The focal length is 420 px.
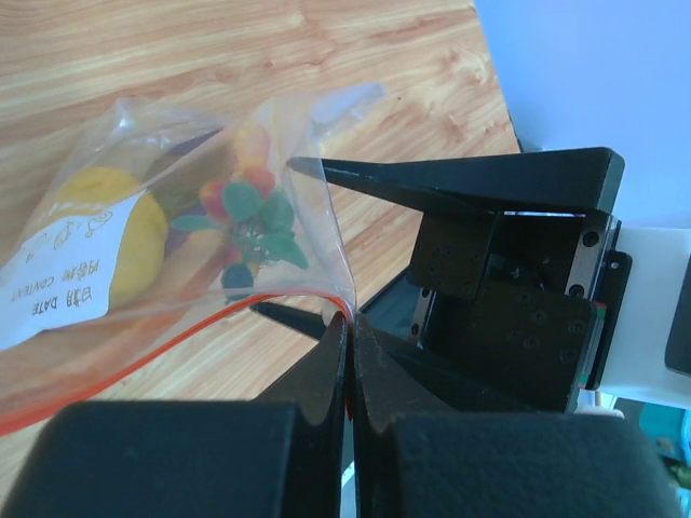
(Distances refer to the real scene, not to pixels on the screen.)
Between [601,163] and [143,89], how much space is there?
12.87 inches

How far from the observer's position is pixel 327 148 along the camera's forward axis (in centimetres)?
44.2

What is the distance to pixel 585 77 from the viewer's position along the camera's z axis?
640 mm

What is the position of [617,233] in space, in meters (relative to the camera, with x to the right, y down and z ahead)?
(0.095, -0.010, 0.149)

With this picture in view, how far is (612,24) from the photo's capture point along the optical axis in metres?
0.58

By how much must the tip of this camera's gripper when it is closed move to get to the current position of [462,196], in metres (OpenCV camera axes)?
(0.043, -0.045, 0.012)

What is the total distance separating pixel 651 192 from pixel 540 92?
242mm

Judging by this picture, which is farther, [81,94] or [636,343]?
[81,94]

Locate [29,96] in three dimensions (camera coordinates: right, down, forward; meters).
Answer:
(-0.217, -0.111, 0.279)

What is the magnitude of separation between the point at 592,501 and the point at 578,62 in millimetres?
759

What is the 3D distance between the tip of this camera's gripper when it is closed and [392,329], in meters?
0.35

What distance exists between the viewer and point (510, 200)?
0.15 meters

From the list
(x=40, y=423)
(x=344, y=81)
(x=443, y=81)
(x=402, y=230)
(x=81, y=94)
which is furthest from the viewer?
(x=443, y=81)

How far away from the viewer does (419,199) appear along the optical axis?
0.18 meters

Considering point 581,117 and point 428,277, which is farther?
point 581,117

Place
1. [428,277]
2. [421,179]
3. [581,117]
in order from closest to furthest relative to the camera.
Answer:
[421,179] < [428,277] < [581,117]

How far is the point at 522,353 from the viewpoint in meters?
0.15

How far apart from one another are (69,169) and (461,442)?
0.34m

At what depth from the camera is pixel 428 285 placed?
20.0cm

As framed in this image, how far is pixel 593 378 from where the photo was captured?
144mm

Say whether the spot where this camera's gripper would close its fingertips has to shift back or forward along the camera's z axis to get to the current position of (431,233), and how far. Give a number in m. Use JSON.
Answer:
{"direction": "forward", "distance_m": 0.058}

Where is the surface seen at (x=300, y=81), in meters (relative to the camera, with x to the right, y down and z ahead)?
(-0.052, -0.182, 0.422)

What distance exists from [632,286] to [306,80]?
0.37 m

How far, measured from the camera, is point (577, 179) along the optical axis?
0.14m

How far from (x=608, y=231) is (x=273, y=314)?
12.9 centimetres

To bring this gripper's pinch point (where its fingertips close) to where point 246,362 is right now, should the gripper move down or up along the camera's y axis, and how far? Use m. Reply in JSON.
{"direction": "down", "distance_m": 0.068}

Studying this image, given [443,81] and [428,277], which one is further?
[443,81]
